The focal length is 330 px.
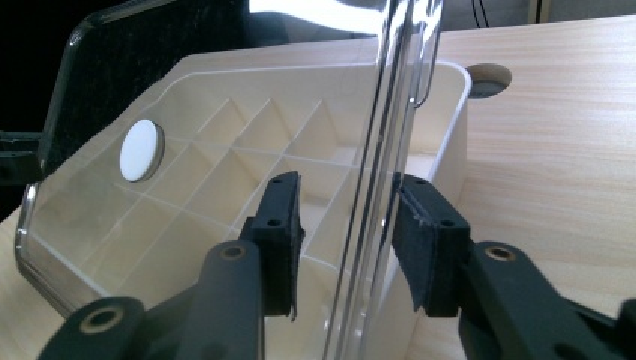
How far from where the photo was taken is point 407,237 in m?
0.086

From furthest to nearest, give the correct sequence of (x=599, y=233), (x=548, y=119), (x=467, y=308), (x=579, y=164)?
(x=548, y=119), (x=579, y=164), (x=599, y=233), (x=467, y=308)

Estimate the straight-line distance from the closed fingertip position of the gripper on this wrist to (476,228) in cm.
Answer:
12.7

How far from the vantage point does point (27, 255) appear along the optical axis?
219mm

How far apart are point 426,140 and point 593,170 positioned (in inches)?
3.92

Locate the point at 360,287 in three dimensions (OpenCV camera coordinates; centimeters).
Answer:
(1.2, 3.0, 9.0)

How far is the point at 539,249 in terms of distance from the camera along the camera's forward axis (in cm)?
17.9

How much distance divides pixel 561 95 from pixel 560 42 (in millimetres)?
69

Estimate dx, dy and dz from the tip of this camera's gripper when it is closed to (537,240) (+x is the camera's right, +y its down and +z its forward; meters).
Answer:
(0.115, 0.028, 0.070)

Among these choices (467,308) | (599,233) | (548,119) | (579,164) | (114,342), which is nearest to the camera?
(114,342)

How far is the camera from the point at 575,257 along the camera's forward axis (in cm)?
17.1

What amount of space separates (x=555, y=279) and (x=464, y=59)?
0.221 m

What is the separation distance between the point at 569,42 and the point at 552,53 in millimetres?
17

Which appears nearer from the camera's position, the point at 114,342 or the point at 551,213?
the point at 114,342

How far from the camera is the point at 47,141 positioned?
0.253 metres

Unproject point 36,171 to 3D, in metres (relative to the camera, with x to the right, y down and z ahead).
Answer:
(-0.212, -0.006, 0.245)

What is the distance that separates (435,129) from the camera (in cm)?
22.6

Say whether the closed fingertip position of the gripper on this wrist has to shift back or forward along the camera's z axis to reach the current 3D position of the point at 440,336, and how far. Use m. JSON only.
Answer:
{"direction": "forward", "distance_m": 0.057}

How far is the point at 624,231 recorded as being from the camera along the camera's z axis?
6.68 inches

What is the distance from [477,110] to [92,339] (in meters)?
0.280

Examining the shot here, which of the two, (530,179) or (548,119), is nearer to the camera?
(530,179)

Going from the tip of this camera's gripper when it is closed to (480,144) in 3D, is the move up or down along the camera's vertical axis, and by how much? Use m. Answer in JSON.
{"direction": "up", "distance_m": 0.032}

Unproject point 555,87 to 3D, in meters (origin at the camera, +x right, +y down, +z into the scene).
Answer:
(0.182, -0.070, 0.248)

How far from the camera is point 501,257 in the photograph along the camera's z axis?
70 mm

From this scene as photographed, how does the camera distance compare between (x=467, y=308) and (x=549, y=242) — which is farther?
(x=549, y=242)

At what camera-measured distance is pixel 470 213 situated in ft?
0.680

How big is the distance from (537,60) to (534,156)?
0.110 m
